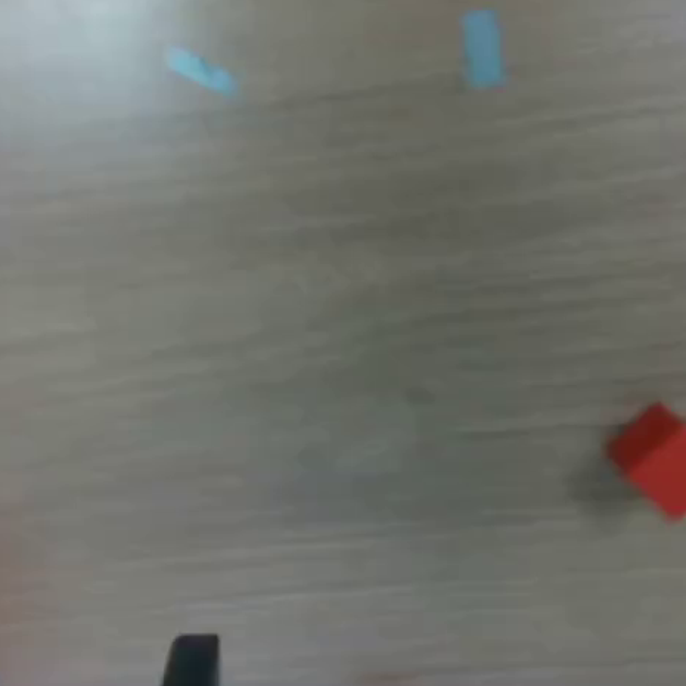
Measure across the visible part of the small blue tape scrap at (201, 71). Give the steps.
Physical span ≈ 2.5 cm
Endpoints: (168, 54), (237, 89)
Span in the image = √((237 - 168)² + (89 - 54)²) = 77 px
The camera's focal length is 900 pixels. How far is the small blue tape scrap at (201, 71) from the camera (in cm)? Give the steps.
Depth = focal length × physical span / span in the image = 900 × 2.5 / 77 = 29.2 cm
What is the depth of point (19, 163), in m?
0.31
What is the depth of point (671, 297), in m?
0.31
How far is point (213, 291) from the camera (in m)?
0.32
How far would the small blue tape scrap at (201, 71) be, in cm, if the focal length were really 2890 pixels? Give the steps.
Depth = focal length × physical span / span in the image = 2890 × 2.5 / 77 = 93.8 cm
